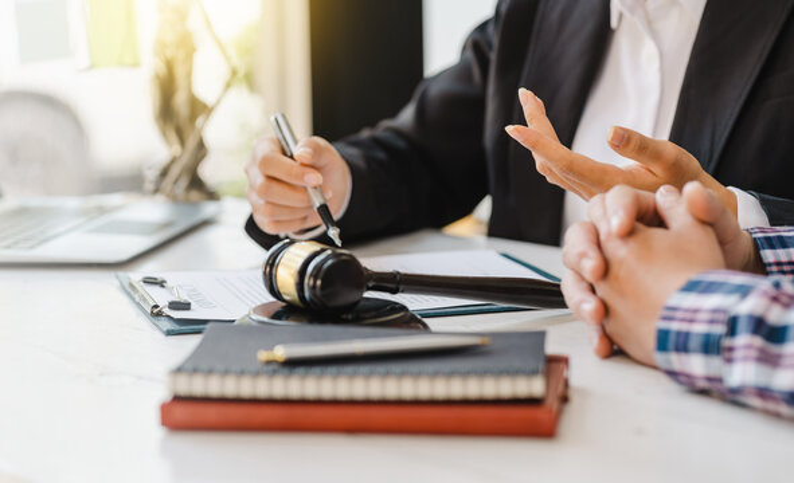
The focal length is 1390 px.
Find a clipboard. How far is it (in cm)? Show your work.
Position in the image: (200, 325)
Edge pixels: (140, 309), (559, 281)
Size in the image = √((559 - 140)² + (309 - 281)²) = 420 px
True size ≈ 28.8 cm
Distance from the camera = focal length · true size / size in the image = 1390 · 28.8 / 420 = 95.3 cm
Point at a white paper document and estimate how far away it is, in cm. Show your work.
Position in the image: (253, 290)
Edge pixels: (132, 278), (543, 278)
Size in the image = 543 - 132 = 411 px
True size ≈ 30.8 cm
Distance from the camera = focal length · true size / size in the image = 1390 · 30.8 / 411 = 104.2 cm
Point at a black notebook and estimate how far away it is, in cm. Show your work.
Position in the image: (359, 374)
Edge pixels: (171, 372), (544, 372)
Size in the image = 544 - 171 = 373 px
True size ≈ 19.2 cm
Distance from the camera = focal length · true size / size in the image = 1390 · 19.2 / 373 = 71.5 cm
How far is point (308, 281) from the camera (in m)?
0.834
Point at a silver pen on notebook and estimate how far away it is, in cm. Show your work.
Position in the image: (367, 348)
Edge pixels: (257, 356), (488, 340)
Size in the image = √((488 - 257)² + (356 - 340)²) = 232 px
True size ≈ 12.2 cm
Distance from the camera = focal length · true size / size in the image = 1390 · 12.2 / 232 = 73.1 cm
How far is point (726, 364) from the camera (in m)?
0.737
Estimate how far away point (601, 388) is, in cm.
78.7
